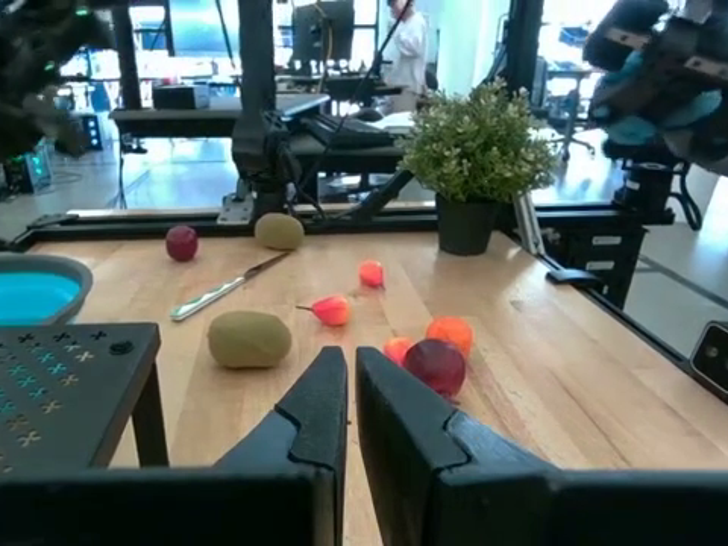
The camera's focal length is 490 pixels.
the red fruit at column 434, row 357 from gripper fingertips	0.271 m
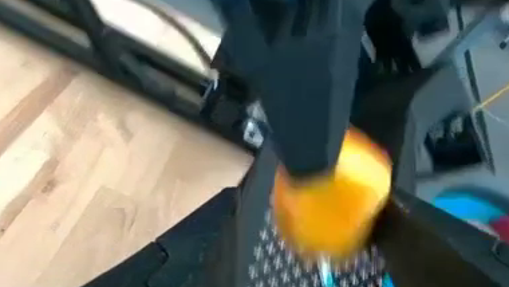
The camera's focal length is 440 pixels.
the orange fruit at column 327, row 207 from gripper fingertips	0.014 m
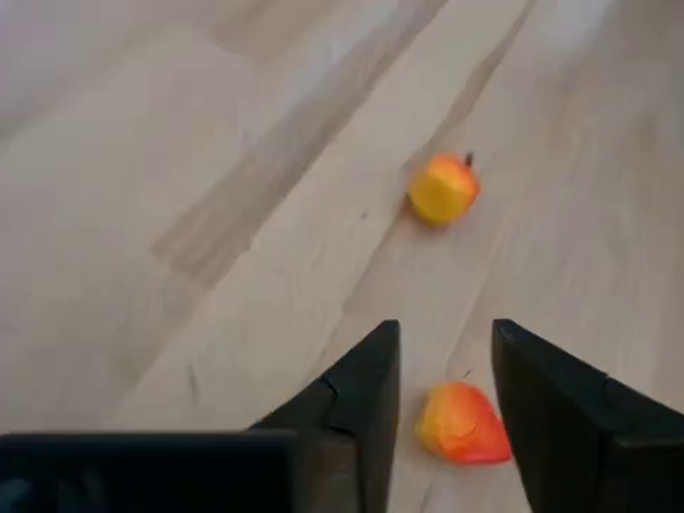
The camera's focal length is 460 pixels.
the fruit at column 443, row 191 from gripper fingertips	0.103 m
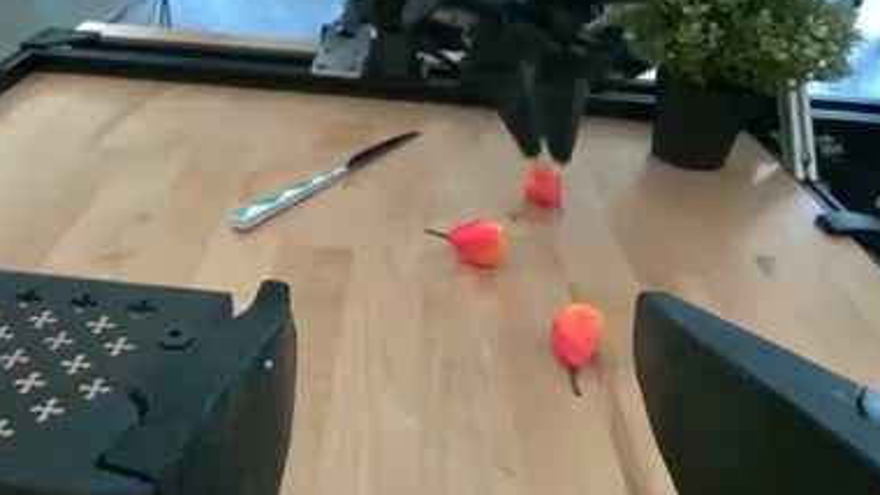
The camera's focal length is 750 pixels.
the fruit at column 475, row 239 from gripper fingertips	0.379 m
